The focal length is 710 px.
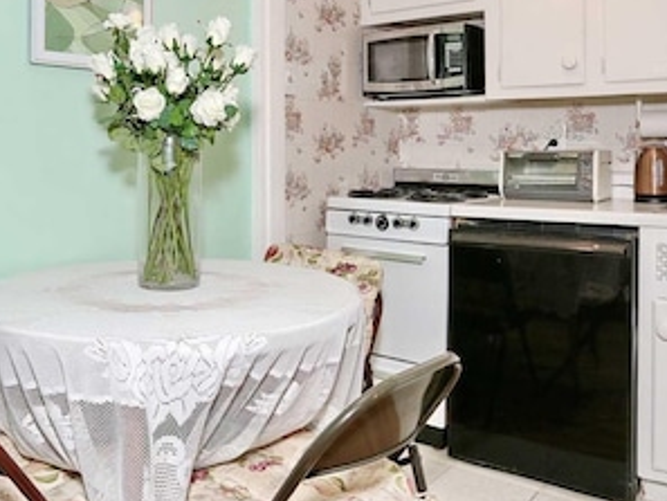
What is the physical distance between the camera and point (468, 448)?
2849 mm

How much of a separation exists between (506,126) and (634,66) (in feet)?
2.40

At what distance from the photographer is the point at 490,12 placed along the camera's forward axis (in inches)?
119

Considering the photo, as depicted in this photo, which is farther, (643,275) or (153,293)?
(643,275)

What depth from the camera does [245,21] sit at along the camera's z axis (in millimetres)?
2644

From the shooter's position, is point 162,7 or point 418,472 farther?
point 162,7

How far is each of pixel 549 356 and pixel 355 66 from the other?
1.62 metres

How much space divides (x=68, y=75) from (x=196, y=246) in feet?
2.45

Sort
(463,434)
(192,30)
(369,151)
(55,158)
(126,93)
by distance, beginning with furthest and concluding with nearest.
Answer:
(369,151)
(463,434)
(192,30)
(55,158)
(126,93)

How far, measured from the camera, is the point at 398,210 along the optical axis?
291 cm

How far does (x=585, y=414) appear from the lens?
8.47 feet

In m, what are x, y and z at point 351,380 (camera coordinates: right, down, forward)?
(0.04, 0.29, 1.70)

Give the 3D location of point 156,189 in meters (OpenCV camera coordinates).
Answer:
(-0.42, -0.15, 1.67)

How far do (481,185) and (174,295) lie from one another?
6.98 feet

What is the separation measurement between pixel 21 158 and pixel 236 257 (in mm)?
953

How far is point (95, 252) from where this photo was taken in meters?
2.18

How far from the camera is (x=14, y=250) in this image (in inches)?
76.8

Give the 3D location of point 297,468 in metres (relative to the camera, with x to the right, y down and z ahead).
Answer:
(-0.06, 0.35, 1.23)

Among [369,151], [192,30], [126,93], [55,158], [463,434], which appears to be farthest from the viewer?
[369,151]

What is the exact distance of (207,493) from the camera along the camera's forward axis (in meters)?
1.48

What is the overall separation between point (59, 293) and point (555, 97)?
219 cm

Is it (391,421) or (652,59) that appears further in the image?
(652,59)

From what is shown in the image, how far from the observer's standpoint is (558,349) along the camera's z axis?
102 inches
